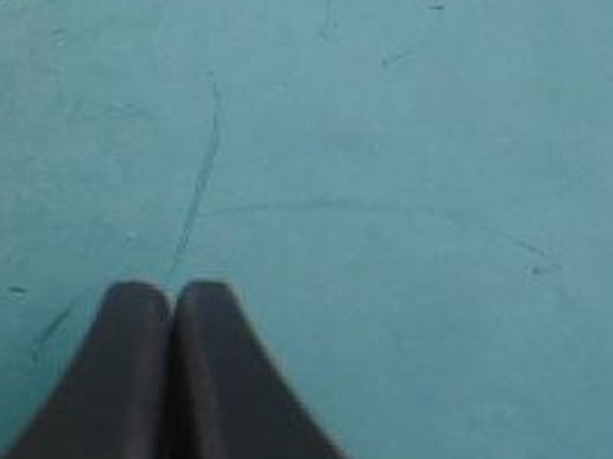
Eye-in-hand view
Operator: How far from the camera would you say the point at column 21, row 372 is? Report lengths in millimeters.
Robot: 242 millimeters from the camera.
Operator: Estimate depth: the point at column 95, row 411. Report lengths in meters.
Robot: About 0.092 meters from the camera.
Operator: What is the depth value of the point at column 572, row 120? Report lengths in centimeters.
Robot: The camera is 27.3 centimeters from the point at column 572, row 120.
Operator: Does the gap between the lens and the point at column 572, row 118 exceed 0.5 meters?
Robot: No.
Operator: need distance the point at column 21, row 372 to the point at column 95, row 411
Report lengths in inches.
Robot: Close to 6.2 inches.
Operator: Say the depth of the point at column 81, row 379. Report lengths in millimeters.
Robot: Roughly 97 millimeters.
